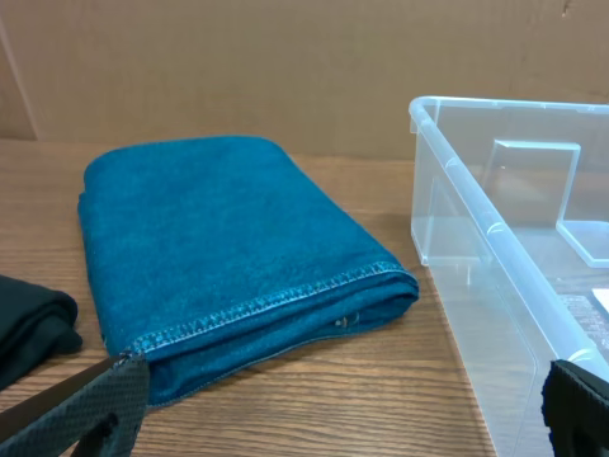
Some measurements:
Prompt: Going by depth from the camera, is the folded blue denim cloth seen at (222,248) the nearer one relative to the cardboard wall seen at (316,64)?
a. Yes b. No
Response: a

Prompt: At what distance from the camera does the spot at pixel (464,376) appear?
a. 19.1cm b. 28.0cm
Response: b

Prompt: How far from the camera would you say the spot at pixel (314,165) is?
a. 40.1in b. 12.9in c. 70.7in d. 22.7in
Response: d

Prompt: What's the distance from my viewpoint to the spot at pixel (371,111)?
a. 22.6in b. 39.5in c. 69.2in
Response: a

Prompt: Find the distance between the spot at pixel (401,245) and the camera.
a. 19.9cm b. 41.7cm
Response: b

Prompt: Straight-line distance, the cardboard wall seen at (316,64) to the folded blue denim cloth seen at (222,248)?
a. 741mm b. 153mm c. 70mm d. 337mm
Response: d

